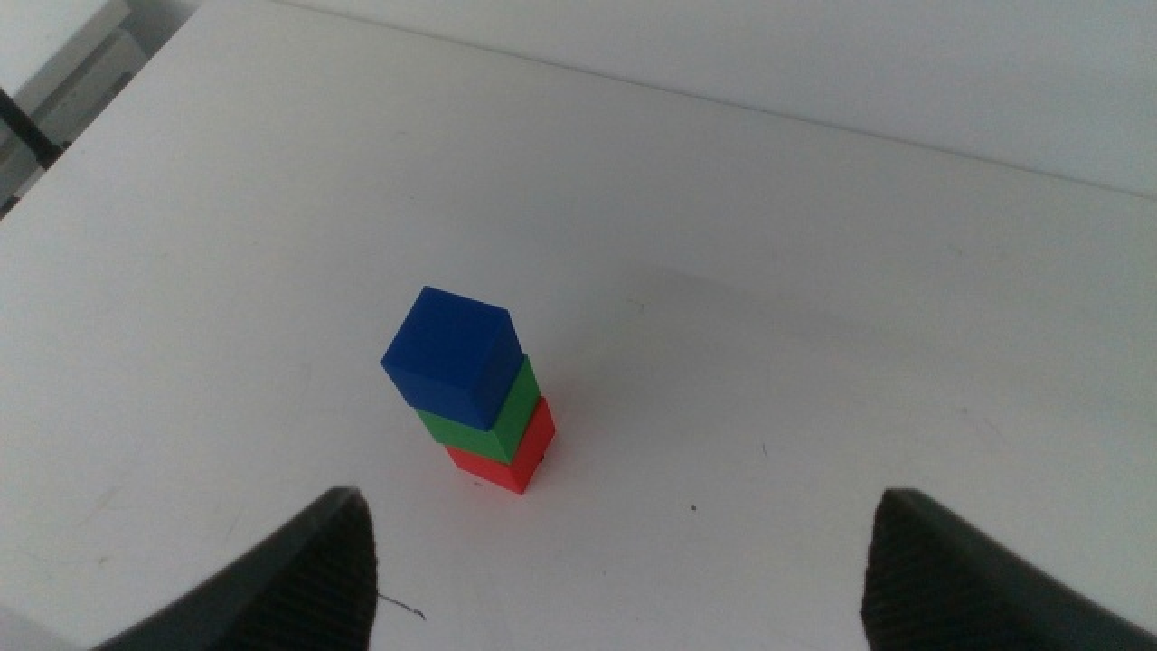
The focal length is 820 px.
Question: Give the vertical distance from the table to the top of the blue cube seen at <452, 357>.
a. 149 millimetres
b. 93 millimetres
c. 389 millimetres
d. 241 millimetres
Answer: a

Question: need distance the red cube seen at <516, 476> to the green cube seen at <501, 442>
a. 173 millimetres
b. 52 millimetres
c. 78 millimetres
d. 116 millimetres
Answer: b

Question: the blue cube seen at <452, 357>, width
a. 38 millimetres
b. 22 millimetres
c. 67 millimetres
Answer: c

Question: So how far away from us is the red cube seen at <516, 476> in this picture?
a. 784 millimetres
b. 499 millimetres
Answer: b

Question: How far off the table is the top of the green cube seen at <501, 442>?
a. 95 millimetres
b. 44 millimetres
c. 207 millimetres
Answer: a

